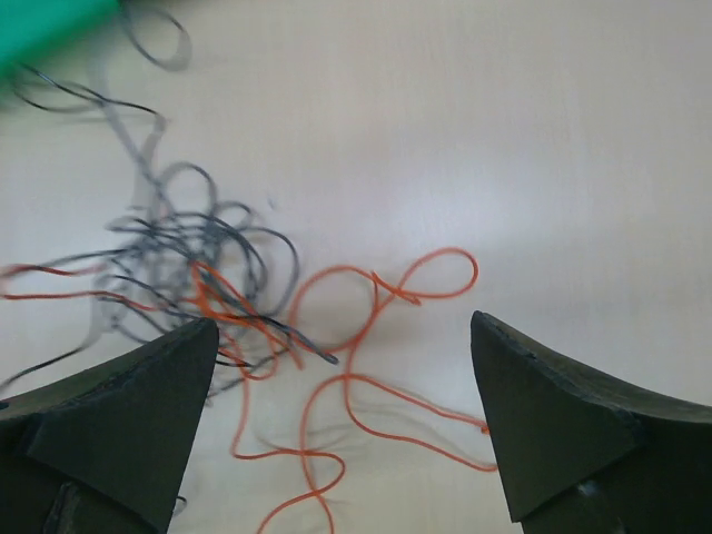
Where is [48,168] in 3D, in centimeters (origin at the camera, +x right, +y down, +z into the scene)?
(-16.1, -5.3, 22.6)

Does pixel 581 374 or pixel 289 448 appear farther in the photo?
pixel 289 448

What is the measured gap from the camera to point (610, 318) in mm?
242

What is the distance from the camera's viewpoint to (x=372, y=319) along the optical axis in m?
0.235

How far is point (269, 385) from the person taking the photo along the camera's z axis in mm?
233

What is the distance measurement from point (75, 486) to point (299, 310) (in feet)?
0.527

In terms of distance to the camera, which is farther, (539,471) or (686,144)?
(686,144)

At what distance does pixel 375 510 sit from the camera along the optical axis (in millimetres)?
237

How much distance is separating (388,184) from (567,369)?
159mm

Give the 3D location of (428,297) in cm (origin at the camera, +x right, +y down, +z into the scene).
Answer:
(3.8, 1.5, 23.7)

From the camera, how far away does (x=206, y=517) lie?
232 millimetres

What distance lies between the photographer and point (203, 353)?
134mm

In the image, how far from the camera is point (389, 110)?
0.235m

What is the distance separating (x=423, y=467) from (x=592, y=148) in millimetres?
198

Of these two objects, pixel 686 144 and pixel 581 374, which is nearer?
pixel 581 374

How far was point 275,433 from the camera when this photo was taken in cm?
23.4

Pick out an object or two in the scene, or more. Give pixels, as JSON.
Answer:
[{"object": "green bin", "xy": [45, 17]}]

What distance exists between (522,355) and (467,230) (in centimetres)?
14.2
